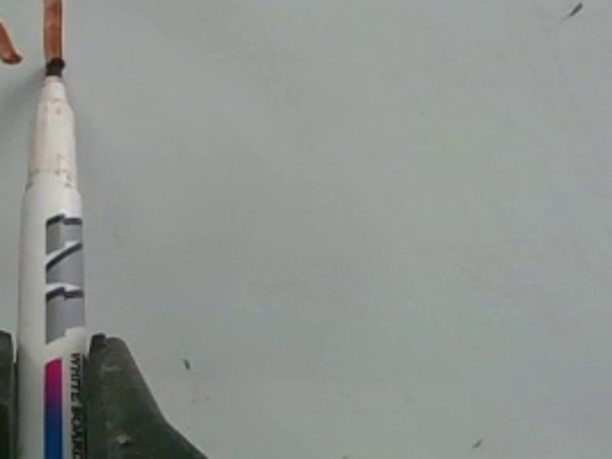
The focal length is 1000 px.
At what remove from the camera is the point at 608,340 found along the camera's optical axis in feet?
0.883

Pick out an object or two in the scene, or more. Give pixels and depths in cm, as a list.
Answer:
- whiteboard [535, 157]: 22.5 cm
- marker [51, 168]: 16.3 cm

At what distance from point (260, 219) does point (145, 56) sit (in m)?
0.049

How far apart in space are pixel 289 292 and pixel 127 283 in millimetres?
39

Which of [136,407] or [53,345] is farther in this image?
[53,345]

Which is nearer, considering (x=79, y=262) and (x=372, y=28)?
(x=79, y=262)

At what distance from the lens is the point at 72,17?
179mm

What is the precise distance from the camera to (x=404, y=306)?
247 millimetres

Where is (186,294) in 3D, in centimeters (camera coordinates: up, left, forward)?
(-1.5, 2.8, 23.2)

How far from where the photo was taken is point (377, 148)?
0.214m

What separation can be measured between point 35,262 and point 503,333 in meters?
0.145

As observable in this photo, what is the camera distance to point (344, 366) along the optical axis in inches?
10.16

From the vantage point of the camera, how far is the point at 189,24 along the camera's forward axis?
186 millimetres

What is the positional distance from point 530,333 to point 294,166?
8.5 cm

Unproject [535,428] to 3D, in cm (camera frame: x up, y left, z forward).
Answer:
(-5.4, -6.0, 28.9)

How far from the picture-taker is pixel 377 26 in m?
0.195

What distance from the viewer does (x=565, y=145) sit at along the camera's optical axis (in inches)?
8.81

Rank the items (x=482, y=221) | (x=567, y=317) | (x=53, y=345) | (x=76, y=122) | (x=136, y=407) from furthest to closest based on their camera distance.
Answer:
(x=567, y=317)
(x=482, y=221)
(x=76, y=122)
(x=53, y=345)
(x=136, y=407)
